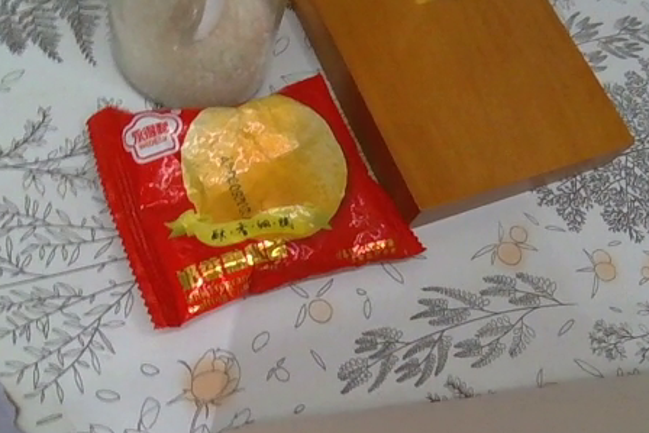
### Scanning the image left to right, which of the red snack packet at column 190, row 275 or the wooden block at column 472, row 102 would the arm reach last?
the wooden block

### To check whether a tray fits between them, you run a ruler from the wooden block at column 472, row 102 toward the red snack packet at column 190, row 275. Which way in the picture does it point, left or right?
left

